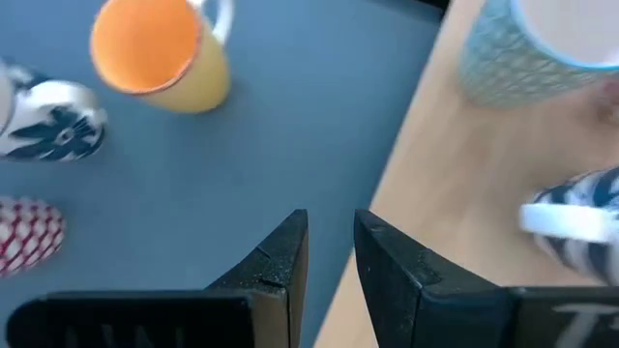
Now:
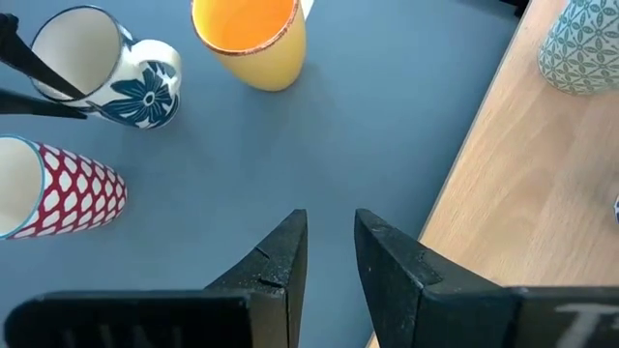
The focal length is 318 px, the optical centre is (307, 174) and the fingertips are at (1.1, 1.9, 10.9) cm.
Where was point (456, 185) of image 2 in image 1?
[384, 196]
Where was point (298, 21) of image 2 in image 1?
[208, 51]
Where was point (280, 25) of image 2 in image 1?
[185, 61]
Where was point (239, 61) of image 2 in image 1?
[149, 99]
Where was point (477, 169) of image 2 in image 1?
[403, 182]
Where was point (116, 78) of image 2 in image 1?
[14, 128]
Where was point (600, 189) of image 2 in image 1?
[513, 202]
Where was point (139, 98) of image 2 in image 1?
[51, 138]
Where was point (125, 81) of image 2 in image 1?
[25, 128]
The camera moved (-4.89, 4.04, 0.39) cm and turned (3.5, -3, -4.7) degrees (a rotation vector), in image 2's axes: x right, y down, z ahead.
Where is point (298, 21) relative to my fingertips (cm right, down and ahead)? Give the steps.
Match in image 1: (208, 51)
Lens distortion: small
With the camera's turn undone = (208, 51) rotated by (-3.5, 3, 4.7) degrees = (237, 68)
Parallax in x = 237 - 298 = -61 px
Pixels from centre = 237 - 307 = -70 px
Depth = (focal length * move right - pixels from centre * move ahead) / parallax = (318 * (-4.89) - (-70) * 0.39) / (-61) = (-1555.02 - (-27.3)) / (-61) = -1527.72 / (-61) = 25.0 cm
Right of the camera = (x - centre x) * depth / focal length = (298 - 307) * 25.0 / 318 = -0.7 cm
Down from the camera = (y - centre y) * depth / focal length = (21 - 174) * 25.0 / 318 = -12.0 cm
From the fingertips = (right, down, depth) - fingertips = (-0.7, -12.0, 25.0) - (1.1, 1.9, 10.9) = (-1.8, -13.9, 14.1) cm
If I closed now, would that point be between the fingertips? no
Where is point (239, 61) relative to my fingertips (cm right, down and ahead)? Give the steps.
Match in image 1: (149, 99)
Lens distortion: small
With the camera's turn undone = (149, 99) rotated by (-3.5, 3, 4.7) degrees = (177, 109)
Parallax in x = 177 - 239 = -62 px
Pixels from centre = 177 - 307 = -130 px
Depth = (focal length * move right - pixels from centre * move ahead) / parallax = (318 * (-4.89) - (-130) * 0.39) / (-62) = (-1555.02 - (-50.7)) / (-62) = -1504.32 / (-62) = 24.3 cm
Right of the camera = (x - centre x) * depth / focal length = (239 - 307) * 24.3 / 318 = -5.2 cm
Down from the camera = (y - centre y) * depth / focal length = (61 - 174) * 24.3 / 318 = -8.6 cm
From the fingertips = (right, down, depth) - fingertips = (-5.2, -8.6, 24.3) - (1.1, 1.9, 10.9) = (-6.3, -10.5, 13.4) cm
If I closed now, would that point be between the fingertips? no
